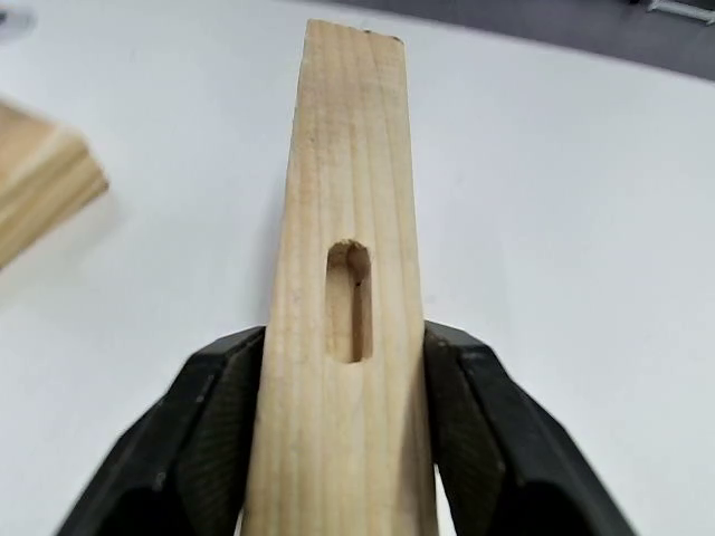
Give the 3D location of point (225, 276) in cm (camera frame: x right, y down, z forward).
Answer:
(-5.9, -1.0, 15.9)

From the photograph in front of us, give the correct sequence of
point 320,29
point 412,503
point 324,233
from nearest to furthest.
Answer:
point 412,503, point 324,233, point 320,29

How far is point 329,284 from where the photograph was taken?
0.097 m

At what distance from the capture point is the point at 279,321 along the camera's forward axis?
0.270 ft

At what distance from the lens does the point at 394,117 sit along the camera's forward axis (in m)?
0.119

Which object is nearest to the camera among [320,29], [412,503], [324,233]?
[412,503]

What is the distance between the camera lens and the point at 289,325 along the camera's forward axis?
0.082 metres

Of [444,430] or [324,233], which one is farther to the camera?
[324,233]

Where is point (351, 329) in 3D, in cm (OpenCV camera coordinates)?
(0.0, 0.9, 9.1)

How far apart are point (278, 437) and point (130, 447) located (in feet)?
0.088

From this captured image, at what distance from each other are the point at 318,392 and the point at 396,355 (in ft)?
0.066

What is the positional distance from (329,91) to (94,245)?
0.427 feet

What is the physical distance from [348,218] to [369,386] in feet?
0.162

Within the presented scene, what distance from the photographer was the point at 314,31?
0.436 feet

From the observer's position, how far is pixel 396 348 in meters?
0.082

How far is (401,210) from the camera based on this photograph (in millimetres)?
103

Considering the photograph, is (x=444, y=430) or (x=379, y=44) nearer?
(x=444, y=430)

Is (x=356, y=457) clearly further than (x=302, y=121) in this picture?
No

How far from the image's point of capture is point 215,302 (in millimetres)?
154

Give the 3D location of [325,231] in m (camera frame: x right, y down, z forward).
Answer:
(-0.007, -0.019, 0.096)

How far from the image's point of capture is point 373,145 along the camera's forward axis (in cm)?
11.3

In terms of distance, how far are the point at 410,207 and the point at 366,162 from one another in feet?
0.071

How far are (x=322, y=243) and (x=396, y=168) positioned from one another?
1.53 inches
